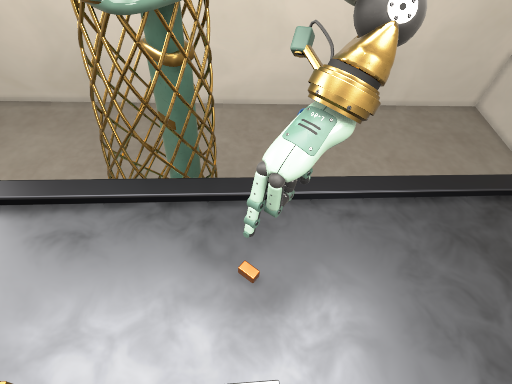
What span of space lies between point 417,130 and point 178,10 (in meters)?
1.770

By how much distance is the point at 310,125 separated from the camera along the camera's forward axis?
11.22 inches

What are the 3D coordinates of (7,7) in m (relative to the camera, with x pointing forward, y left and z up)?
(1.570, 1.187, 0.882)

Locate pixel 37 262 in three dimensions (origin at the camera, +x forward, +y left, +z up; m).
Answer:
(0.453, 0.302, -0.097)

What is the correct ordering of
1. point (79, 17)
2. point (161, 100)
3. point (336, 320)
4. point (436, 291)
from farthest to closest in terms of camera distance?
point (161, 100), point (79, 17), point (436, 291), point (336, 320)

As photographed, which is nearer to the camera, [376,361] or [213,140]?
[376,361]

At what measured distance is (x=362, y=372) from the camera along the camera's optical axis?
15.55 inches

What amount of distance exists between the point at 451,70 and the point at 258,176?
223.5cm

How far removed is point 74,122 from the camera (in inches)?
73.90

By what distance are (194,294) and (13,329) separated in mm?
217

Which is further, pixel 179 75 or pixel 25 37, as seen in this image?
pixel 25 37

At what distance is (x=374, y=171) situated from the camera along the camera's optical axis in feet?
5.901

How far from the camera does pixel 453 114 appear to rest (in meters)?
2.190

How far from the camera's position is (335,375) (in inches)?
15.39

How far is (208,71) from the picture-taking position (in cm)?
90.1

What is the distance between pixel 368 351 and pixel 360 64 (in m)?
0.341

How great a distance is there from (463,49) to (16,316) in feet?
7.755

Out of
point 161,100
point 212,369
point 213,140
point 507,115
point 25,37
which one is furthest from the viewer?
point 507,115

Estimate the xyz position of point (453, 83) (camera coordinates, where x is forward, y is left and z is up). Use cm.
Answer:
(210.7, -126.7, 69.6)

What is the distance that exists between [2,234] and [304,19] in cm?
169.5

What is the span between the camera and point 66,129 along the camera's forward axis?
6.023ft

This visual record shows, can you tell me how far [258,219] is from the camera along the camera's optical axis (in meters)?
0.327

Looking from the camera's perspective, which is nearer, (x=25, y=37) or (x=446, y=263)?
(x=446, y=263)
